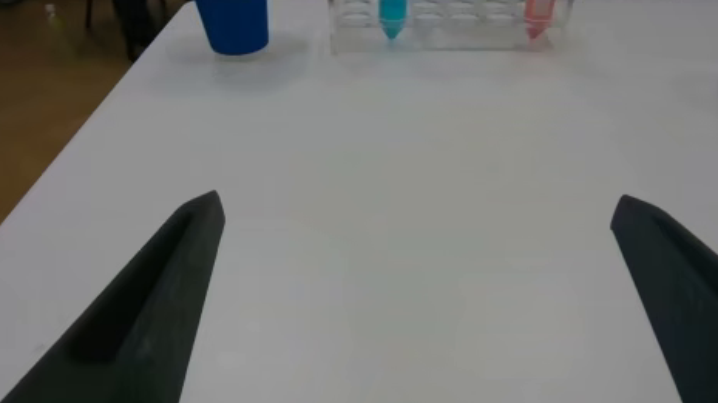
What's the camera depth reading for pixel [660, 172], in mm?
Answer: 358 mm.
What's the camera-distance offset of pixel [244, 124] beyond pixel [513, 372], in mm?
Answer: 182 mm.
In this image, which is closer: pixel [558, 40] or pixel [42, 179]?
Answer: Pixel [42, 179].
How far from the camera would you say pixel [229, 111] is, in mm?
Answer: 436 mm.
What's the camera's distance to pixel [618, 362], in mm?
Answer: 240 mm.
how far is pixel [618, 362] from pixel [244, 124] in real life
Report lengths in mm.
Answer: 322 mm.
Judging from the image, how far is pixel [229, 111] from pixel [513, 372], in mm?
Answer: 316 mm.
